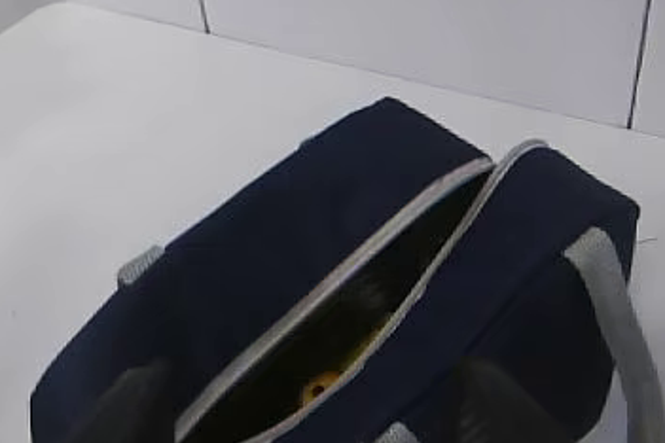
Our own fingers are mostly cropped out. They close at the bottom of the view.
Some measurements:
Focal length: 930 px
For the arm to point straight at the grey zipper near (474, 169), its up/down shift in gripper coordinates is 0.059 m down.
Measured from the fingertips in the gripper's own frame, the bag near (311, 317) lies 0.007 m right, 0.103 m down and 0.208 m forward.
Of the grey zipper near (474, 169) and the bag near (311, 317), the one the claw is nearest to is the bag.
